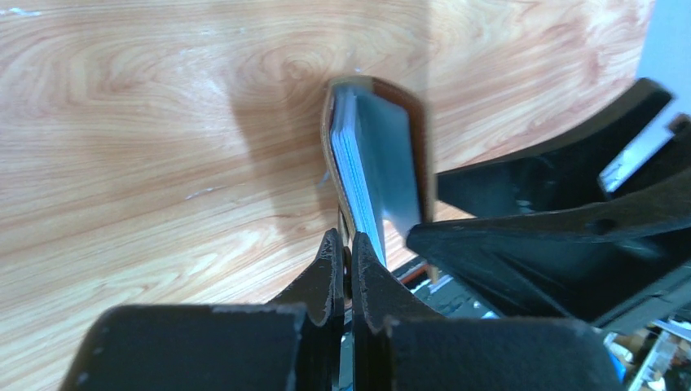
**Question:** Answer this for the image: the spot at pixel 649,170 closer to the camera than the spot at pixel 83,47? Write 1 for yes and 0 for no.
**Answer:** 0

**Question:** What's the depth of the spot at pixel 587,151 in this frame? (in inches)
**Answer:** About 6.8 inches

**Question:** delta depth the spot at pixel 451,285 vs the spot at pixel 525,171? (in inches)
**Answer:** About 6.8 inches

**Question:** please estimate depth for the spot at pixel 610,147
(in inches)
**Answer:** About 6.7 inches

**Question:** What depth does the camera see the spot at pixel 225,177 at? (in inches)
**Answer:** About 6.9 inches

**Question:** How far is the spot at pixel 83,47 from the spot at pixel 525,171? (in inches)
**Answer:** About 8.0 inches

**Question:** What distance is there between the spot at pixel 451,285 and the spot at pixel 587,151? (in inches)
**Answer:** About 8.6 inches

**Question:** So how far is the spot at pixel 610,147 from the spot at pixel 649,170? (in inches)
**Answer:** About 0.8 inches

